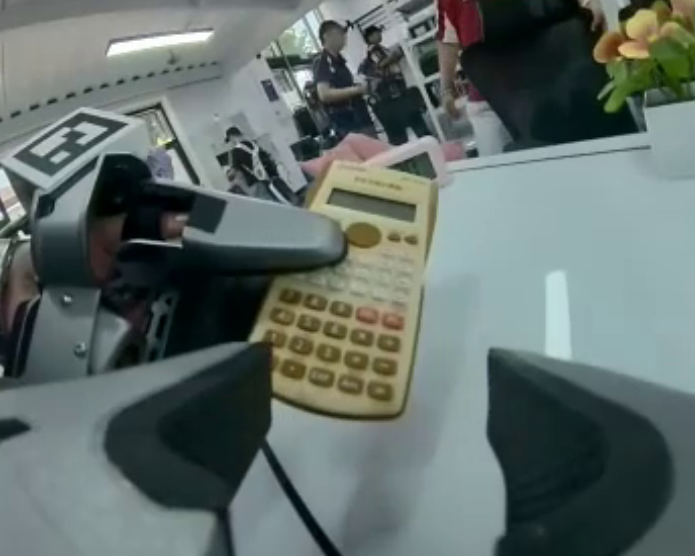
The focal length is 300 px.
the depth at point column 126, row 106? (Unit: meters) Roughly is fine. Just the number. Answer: 3.26
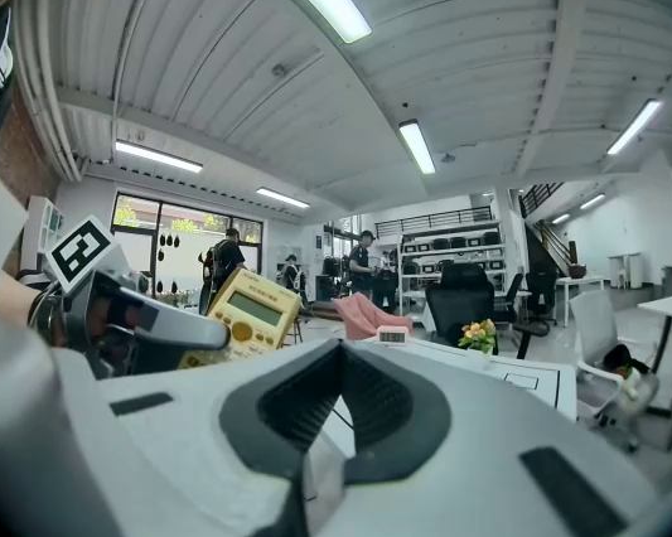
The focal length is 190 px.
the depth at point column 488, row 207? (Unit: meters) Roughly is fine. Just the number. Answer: 3.42
